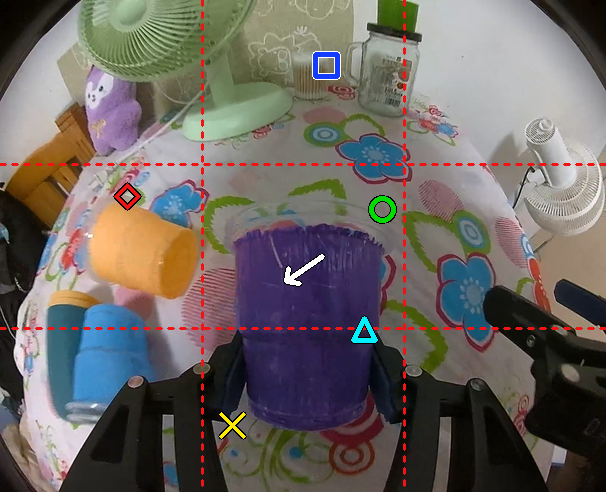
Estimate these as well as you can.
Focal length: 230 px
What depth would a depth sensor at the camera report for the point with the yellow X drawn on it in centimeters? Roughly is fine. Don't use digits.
Twelve centimetres.
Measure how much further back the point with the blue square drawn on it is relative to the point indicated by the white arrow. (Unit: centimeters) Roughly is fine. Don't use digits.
Eighteen centimetres.
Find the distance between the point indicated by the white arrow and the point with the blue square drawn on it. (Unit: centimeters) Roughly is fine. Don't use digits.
Thirty-five centimetres.
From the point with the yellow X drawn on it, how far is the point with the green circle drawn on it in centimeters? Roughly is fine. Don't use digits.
Twenty-one centimetres.
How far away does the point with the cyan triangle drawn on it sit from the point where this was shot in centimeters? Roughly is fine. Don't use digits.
Eight centimetres.
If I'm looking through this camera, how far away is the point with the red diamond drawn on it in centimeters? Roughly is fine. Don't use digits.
Twenty-three centimetres.
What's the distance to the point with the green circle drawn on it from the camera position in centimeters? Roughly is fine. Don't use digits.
Nineteen centimetres.
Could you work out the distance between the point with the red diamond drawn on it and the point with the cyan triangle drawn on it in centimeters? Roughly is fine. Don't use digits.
Thirty-one centimetres.
